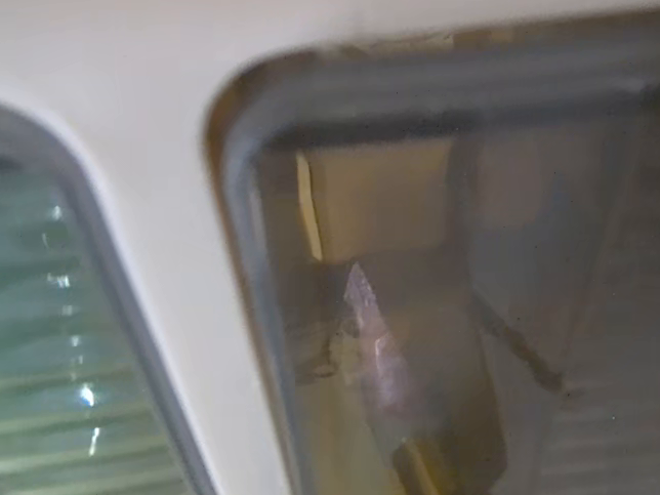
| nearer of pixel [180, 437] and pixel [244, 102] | pixel [244, 102] |
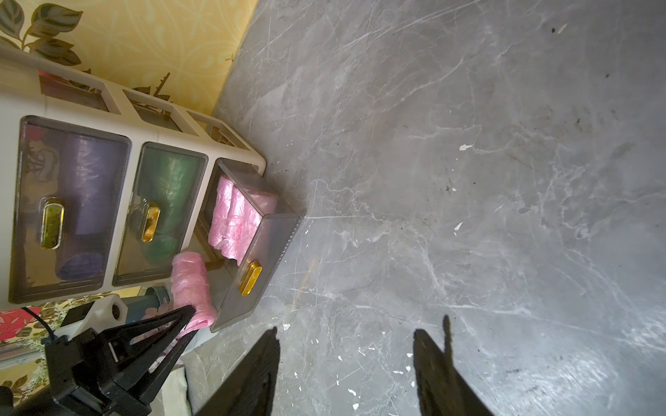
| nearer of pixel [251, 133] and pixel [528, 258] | pixel [528, 258] |
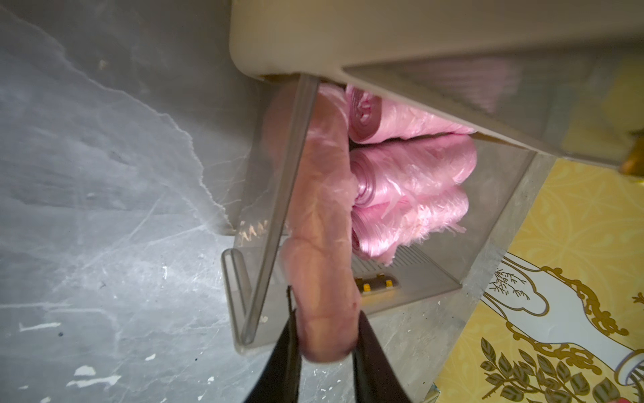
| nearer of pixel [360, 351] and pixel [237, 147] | pixel [360, 351] |
